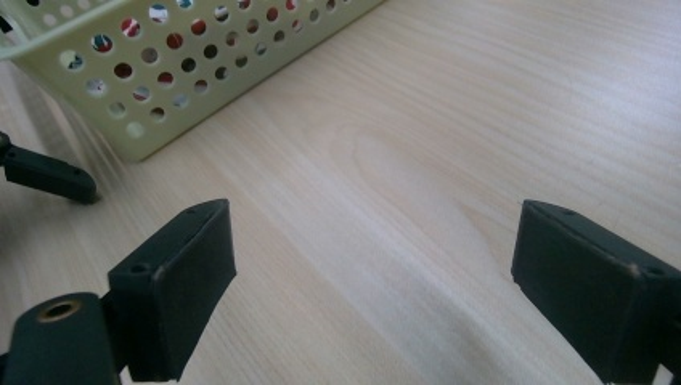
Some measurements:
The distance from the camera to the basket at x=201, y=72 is 8.0 inches.
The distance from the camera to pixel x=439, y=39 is 9.3 inches.
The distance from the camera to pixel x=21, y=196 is 8.4 inches.
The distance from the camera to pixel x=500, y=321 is 5.3 inches.
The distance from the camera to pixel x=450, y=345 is 5.2 inches.
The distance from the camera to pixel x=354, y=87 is 8.8 inches.
